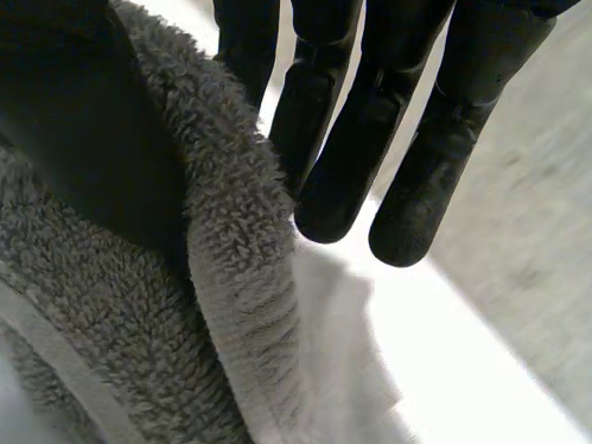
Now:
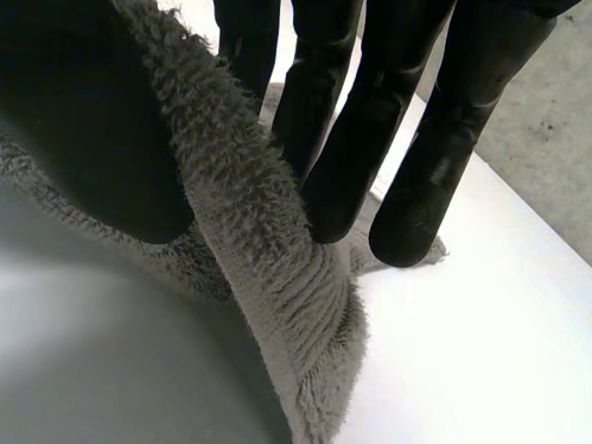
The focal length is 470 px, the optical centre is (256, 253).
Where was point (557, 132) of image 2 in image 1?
[540, 280]
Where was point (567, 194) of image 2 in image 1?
[553, 346]
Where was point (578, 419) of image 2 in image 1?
out of view
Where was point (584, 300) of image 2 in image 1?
out of view
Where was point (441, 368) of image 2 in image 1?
out of view
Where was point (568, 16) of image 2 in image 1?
[549, 168]
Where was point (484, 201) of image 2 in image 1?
[468, 347]
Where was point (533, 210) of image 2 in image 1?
[517, 360]
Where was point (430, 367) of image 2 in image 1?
out of view
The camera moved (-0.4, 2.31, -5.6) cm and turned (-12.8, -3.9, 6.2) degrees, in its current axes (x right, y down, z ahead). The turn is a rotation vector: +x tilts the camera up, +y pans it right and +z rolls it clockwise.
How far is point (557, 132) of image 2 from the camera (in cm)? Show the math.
Same point in image 1: (540, 280)
Lens distortion: small
With the camera's turn undone = (540, 280) rotated by (12.8, 3.9, -6.2) degrees = (588, 138)
Disparity in x = 588 - 557 = 31 px
Pixels from centre = 588 - 256 = 332 px
Depth = (focal length · move right - pixels from centre · move ahead) / disparity = (470 · (-0.4) - 332 · (-5.6)) / 31 = (-188 - (-1859.2)) / 31 = 1671.2 / 31 = 53.9 cm
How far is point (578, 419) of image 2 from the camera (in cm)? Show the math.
Same point in image 1: out of view, so can't triangulate
Estimated depth ≈ 36.0 cm
